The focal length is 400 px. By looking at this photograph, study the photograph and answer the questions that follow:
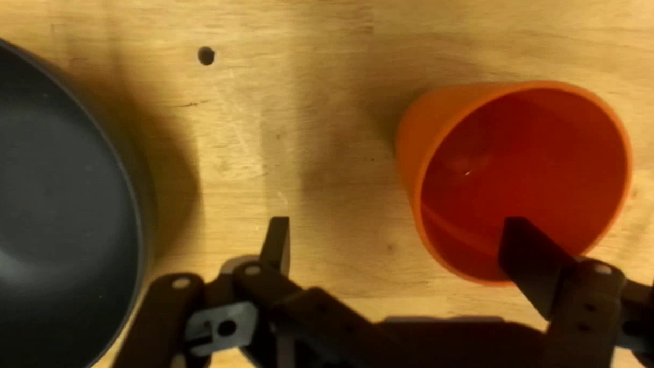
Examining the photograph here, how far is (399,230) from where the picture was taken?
0.783 feet

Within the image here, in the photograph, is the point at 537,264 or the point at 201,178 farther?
the point at 201,178

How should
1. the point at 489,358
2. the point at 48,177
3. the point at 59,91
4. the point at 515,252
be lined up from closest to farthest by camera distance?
the point at 489,358
the point at 515,252
the point at 59,91
the point at 48,177

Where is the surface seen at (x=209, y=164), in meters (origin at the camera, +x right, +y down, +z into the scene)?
(-0.068, -0.011, 0.230)

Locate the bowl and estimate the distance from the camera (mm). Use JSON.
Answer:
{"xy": [47, 187], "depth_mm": 230}

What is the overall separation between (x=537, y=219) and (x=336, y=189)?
0.10 metres

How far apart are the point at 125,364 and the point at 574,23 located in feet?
0.81

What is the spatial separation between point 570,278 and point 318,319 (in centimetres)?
7.6

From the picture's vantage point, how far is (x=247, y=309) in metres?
0.11

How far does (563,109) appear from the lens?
0.506 feet

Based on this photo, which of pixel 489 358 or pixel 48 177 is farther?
pixel 48 177

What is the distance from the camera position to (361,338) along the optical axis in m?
0.08

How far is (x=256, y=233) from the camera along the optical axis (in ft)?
0.79

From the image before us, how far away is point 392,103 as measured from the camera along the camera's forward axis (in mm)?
222

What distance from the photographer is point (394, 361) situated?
0.236 feet

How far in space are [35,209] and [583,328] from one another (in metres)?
0.27

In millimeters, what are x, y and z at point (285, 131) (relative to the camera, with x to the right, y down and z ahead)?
(-24, -30, 225)

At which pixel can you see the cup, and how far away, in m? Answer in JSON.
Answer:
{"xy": [528, 154], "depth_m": 0.188}

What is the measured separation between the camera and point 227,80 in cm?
21.9
